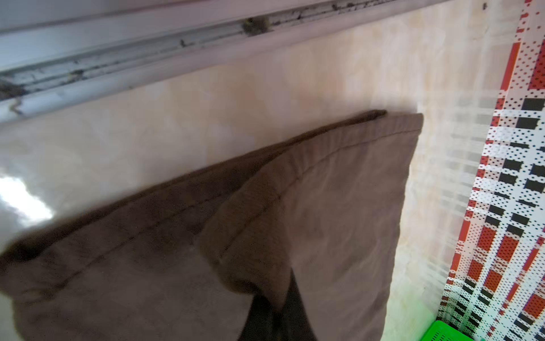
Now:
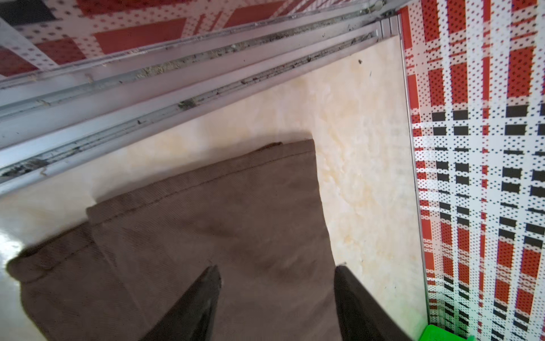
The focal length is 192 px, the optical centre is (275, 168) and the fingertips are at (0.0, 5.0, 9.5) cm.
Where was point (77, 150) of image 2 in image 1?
[78, 75]
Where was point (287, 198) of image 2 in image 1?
[377, 187]
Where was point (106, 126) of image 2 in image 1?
[130, 38]
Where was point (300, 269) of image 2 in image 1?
[367, 271]
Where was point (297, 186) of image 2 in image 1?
[390, 173]
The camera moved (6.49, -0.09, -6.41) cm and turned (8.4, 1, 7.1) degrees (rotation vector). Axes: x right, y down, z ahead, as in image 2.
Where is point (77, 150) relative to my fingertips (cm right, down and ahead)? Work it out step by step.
Same point in image 1: (78, 75)
Lens distortion: small, but non-square pixels can throw off triangulation
Estimated depth ≈ 14.5 cm
Right of the camera ≈ -15.1 cm
Down from the camera ≈ -1.3 cm
Offset = (right, down, depth) - fingertips = (-15.1, -1.3, 14.5) - (0.0, 5.0, 9.5) = (-15.1, -6.3, 5.0) cm
Would closing now pinch that exact spot? no
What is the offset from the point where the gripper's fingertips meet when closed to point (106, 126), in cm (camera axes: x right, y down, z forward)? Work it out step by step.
Same point in image 1: (130, 38)
Lens distortion: small
With the camera's turn undone = (130, 38) rotated by (-8.4, -1, -7.1) degrees = (124, 91)
Parallax in y = 91 - 126 = -35 px
Pixels from centre = 91 - 168 = -77 px
Depth = (focal length * move down - pixels from centre * move ahead) / parallax = (192 * (-0.09) - (-77) * (-6.41)) / (-35) = (-17.28 - 493.57) / (-35) = -510.85 / (-35) = 14.6 cm
Right of the camera ≈ -12.9 cm
Down from the camera ≈ -3.0 cm
Offset = (right, down, depth) - fingertips = (-12.9, -3.0, 14.6) - (0.0, 5.0, 9.5) = (-12.9, -8.0, 5.1) cm
Would closing now pinch that exact spot? no
